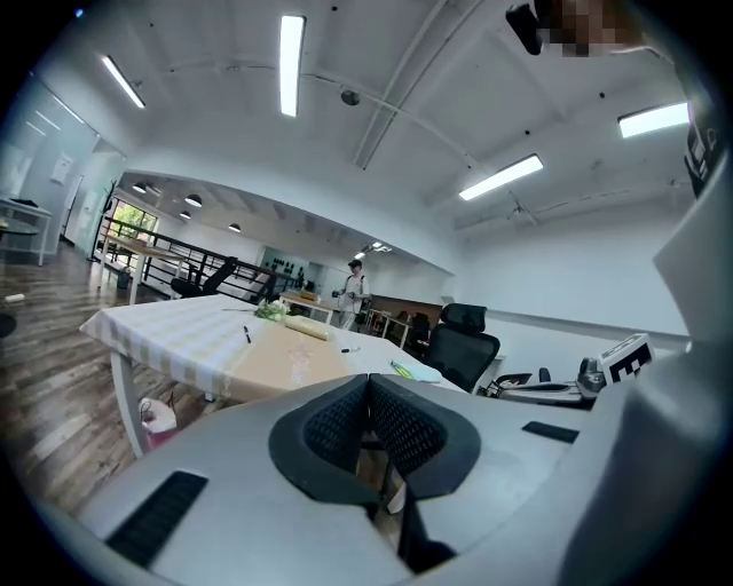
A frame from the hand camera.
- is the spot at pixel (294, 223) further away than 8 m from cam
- no
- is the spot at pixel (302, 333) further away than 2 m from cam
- no
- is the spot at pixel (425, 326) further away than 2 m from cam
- yes
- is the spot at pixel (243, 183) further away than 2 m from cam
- yes
